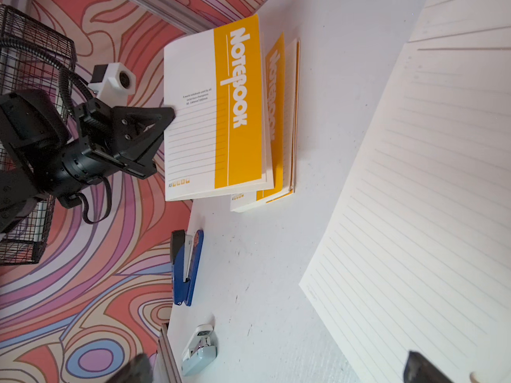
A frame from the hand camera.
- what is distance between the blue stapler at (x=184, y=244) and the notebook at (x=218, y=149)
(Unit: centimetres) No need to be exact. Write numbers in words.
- Twenty-eight centimetres
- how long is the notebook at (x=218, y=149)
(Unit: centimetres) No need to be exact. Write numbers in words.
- Twenty-one centimetres
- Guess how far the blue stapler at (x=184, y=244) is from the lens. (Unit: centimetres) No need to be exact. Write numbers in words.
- Fifty-four centimetres
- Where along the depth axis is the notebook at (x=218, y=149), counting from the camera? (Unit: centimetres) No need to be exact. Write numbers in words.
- Thirty-one centimetres
